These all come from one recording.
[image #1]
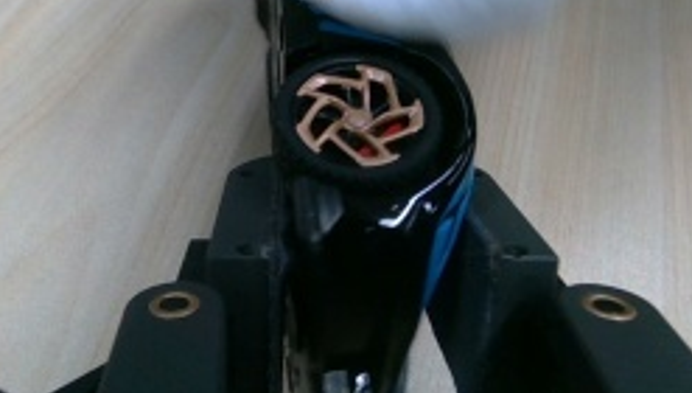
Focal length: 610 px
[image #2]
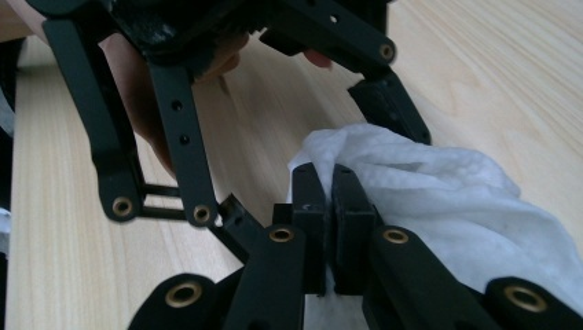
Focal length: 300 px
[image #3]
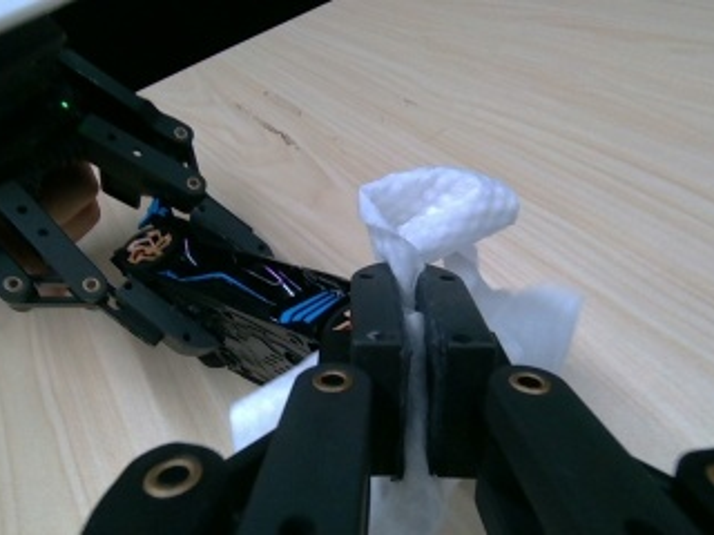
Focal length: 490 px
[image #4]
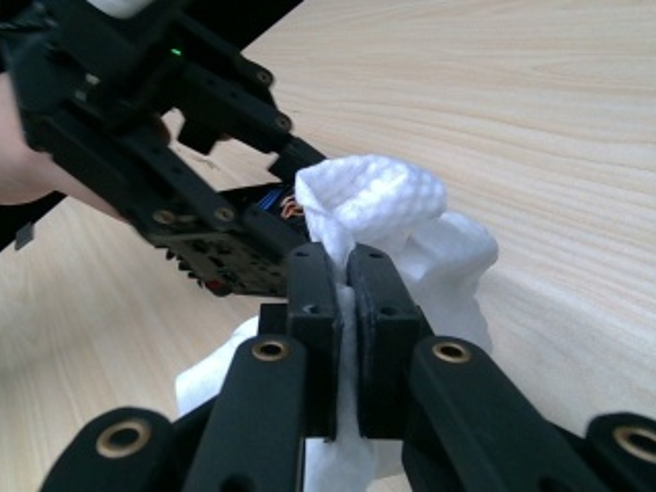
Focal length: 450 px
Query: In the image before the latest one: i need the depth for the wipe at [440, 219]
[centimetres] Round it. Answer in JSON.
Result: {"result_cm": 10}
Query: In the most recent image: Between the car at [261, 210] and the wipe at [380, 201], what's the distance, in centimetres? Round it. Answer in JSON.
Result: {"result_cm": 7}
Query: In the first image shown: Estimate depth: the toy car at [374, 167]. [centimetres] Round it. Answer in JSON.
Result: {"result_cm": 7}
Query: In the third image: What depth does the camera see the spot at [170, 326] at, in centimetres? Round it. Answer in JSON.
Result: {"result_cm": 17}
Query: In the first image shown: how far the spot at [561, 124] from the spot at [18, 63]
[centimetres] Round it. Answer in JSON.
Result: {"result_cm": 15}
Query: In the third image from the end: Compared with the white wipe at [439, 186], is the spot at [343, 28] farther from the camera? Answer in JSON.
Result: {"result": true}
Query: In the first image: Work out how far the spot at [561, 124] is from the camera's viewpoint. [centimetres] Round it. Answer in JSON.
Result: {"result_cm": 17}
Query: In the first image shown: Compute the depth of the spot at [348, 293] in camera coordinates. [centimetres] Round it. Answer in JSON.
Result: {"result_cm": 8}
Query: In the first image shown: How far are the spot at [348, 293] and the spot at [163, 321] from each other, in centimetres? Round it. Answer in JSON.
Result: {"result_cm": 2}
